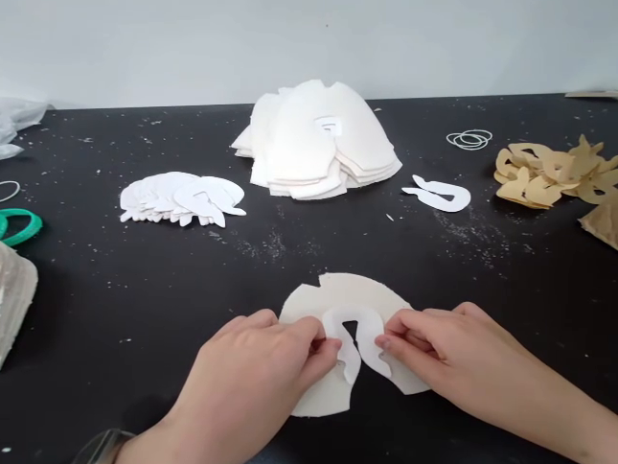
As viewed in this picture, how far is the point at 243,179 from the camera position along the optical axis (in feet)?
1.21

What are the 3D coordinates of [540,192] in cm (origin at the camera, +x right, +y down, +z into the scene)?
(27.2, -5.9, 36.0)

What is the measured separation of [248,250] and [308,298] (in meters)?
0.09

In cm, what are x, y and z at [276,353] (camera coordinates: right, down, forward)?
(-2.0, 9.8, 17.3)

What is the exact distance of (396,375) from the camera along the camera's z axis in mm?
217

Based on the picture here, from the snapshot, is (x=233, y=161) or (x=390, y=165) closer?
(x=390, y=165)

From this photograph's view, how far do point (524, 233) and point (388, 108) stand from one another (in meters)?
0.33

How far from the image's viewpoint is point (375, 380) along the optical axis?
0.22m

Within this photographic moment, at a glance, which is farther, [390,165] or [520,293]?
[390,165]

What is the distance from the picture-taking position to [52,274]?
0.919 feet

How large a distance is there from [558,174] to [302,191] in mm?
305

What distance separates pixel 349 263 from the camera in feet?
0.95

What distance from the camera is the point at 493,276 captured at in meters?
0.28

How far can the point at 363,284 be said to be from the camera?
27.0 cm

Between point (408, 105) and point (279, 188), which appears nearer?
point (279, 188)

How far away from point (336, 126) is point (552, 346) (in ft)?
1.12

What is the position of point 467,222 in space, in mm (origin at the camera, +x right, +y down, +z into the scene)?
(174, -13, 331)

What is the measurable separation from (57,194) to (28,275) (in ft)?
0.47

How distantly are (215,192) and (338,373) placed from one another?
0.883 feet

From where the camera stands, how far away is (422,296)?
26.5cm

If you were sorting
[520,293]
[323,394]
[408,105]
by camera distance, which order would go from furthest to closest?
[408,105], [520,293], [323,394]

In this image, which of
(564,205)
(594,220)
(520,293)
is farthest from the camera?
(564,205)

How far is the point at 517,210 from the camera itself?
1.133 ft
